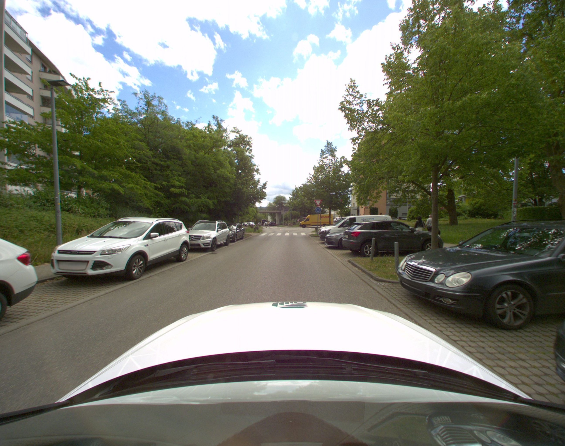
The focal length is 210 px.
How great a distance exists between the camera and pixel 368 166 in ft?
24.6

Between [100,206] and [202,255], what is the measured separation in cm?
679

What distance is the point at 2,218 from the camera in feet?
23.2

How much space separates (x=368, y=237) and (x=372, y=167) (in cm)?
286

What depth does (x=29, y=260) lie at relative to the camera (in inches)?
140

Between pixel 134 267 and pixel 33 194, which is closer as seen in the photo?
pixel 134 267

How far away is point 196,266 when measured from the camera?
25.9 feet

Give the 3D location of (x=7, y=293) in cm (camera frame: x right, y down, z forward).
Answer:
(-424, 108, 322)

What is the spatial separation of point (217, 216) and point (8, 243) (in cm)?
2316

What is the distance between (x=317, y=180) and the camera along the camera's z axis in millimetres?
21675

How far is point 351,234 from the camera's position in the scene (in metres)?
8.99

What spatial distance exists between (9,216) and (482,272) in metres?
12.7

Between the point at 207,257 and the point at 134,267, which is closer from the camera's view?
the point at 134,267

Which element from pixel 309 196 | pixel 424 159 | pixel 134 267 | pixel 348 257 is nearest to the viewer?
pixel 424 159

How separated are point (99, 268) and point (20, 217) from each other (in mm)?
5961

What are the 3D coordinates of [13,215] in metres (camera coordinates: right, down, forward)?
(-9.77, -0.22, 7.57)

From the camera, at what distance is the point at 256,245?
14.5m

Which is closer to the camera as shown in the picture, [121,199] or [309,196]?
[121,199]

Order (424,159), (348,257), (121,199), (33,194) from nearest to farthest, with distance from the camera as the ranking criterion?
(424,159)
(348,257)
(33,194)
(121,199)

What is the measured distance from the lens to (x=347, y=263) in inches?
298

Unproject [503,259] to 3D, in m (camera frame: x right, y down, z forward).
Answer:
(3.26, 0.56, 3.17)

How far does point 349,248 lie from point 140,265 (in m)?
7.49

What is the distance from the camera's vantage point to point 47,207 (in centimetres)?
940
